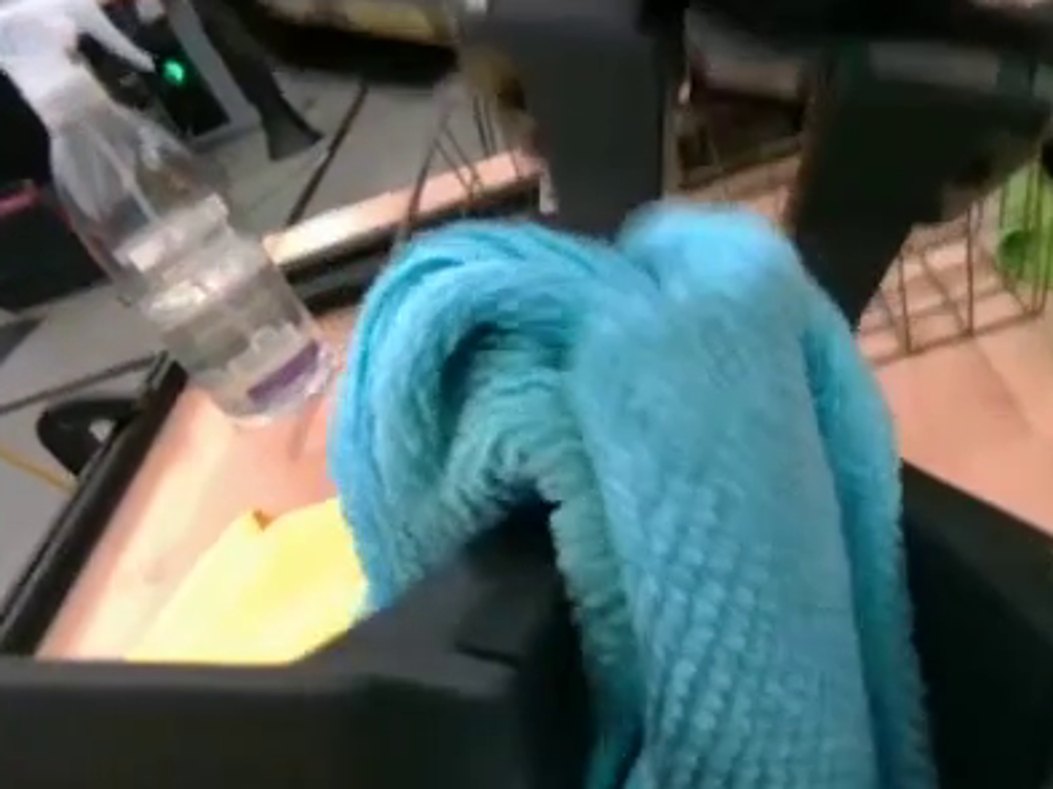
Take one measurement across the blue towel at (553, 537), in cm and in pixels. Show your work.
True span ≈ 5.5 cm
Edge pixels: (361, 560), (903, 497)
Span in the image = √((903 - 361)² + (560 - 497)²) = 546 px
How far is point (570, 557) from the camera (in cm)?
7.5
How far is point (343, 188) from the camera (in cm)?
337.9
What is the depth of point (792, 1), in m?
0.127
